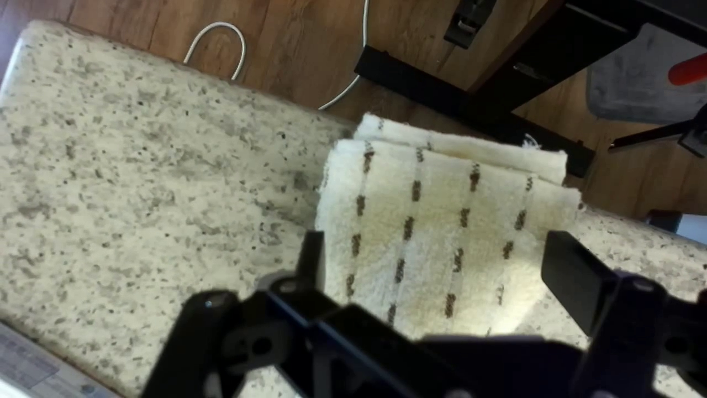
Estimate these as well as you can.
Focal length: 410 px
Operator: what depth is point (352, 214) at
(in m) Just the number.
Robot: 0.162
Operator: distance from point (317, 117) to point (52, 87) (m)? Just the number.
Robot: 0.136
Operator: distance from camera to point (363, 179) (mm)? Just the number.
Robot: 159
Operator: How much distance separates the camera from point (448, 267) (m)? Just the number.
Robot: 0.160
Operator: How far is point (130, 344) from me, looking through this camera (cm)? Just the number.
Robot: 20.6
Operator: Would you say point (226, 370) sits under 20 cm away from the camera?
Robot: yes
